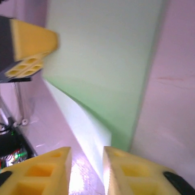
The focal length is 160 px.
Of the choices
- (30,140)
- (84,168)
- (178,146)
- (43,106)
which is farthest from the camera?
(30,140)

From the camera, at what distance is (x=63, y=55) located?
188mm

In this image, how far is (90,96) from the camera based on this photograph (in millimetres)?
159

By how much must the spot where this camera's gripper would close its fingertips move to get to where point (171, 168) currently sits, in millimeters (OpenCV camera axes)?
(53, 12, 11)

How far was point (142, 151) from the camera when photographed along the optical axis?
0.120 meters

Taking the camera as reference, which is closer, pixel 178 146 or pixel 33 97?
pixel 178 146

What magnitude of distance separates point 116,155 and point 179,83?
0.054 m

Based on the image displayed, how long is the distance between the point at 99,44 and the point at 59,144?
0.523ft

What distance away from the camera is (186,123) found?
0.094 metres

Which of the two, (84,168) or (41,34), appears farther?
(84,168)

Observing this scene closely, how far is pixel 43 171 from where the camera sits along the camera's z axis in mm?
72

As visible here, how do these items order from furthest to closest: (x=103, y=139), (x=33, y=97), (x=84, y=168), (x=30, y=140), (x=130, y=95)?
(x=30, y=140) > (x=33, y=97) > (x=84, y=168) > (x=103, y=139) > (x=130, y=95)

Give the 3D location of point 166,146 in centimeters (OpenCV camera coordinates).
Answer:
(4.4, 3.1, 10.6)

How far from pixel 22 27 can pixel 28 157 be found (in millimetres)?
333

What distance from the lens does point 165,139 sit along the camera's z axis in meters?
0.106

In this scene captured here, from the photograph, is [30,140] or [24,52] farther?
[30,140]

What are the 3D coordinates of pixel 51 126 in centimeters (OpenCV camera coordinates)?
(-7.3, 4.5, 24.8)

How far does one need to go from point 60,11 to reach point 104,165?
170mm

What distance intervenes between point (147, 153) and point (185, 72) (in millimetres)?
61

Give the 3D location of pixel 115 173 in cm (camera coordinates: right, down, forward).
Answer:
(0.7, 3.0, 6.4)

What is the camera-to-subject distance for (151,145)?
0.114 metres

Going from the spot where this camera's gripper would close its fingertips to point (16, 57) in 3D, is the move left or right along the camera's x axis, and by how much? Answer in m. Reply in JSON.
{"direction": "left", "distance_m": 0.062}

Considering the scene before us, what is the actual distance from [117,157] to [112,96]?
6.6 cm

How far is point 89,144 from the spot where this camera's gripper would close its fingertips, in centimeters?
8.0

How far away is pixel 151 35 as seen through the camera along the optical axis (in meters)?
0.103

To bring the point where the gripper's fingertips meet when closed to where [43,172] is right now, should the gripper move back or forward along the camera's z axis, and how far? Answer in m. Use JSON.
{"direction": "back", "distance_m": 0.022}

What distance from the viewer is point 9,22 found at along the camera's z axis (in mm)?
126
